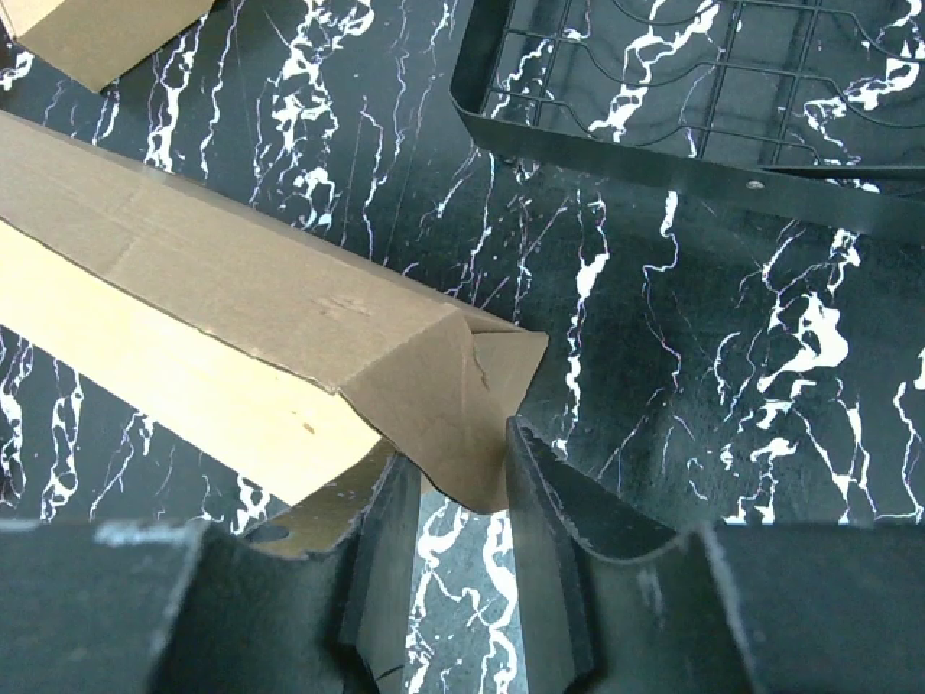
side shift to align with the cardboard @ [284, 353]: 3.7 cm to the left
